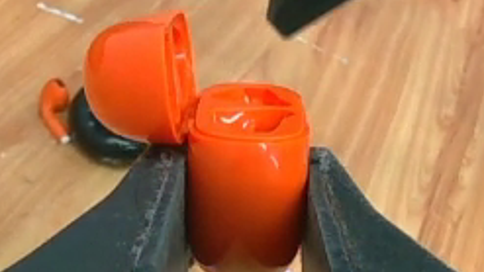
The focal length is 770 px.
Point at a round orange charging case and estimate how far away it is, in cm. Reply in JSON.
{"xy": [242, 130], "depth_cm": 12.6}
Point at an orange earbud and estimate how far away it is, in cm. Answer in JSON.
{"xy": [53, 96], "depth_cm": 36.4}
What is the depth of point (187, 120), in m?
0.13
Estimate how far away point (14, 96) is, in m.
0.37
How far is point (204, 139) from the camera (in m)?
0.12
